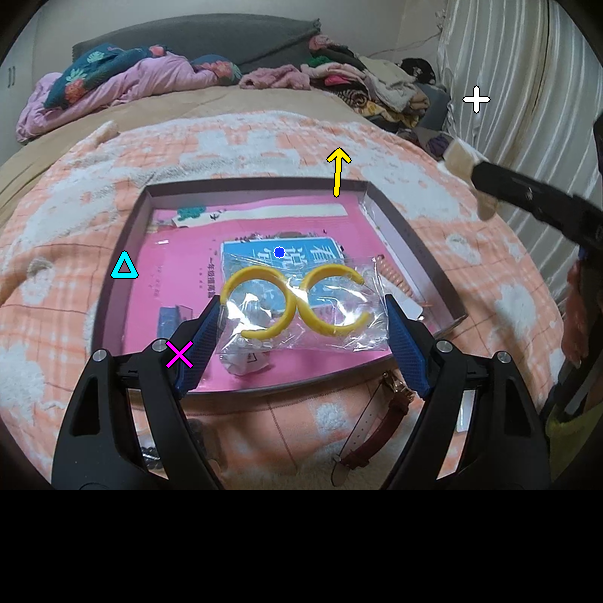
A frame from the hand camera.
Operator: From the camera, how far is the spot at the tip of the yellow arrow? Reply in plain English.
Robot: Roughly 495 mm from the viewpoint.
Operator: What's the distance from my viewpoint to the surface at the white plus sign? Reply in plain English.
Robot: 1095 mm from the camera.
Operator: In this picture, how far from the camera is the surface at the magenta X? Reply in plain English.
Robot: It's about 66 mm away.
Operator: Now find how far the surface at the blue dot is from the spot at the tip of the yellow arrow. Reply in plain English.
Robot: Around 356 mm.
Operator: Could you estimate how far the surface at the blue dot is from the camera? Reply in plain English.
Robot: It's roughly 233 mm from the lens.
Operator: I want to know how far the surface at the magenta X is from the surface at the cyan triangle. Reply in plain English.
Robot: Roughly 159 mm in a straight line.
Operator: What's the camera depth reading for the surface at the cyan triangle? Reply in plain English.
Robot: Its depth is about 169 mm.
